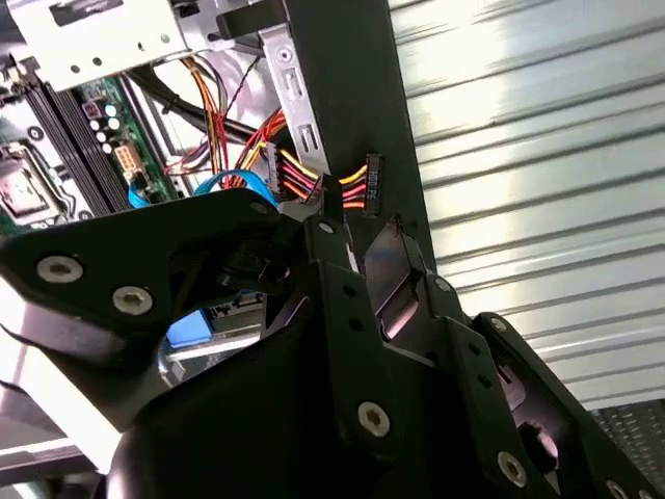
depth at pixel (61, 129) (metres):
0.31
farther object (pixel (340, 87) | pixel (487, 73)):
pixel (487, 73)
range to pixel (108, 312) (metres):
0.06
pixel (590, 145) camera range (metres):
0.34
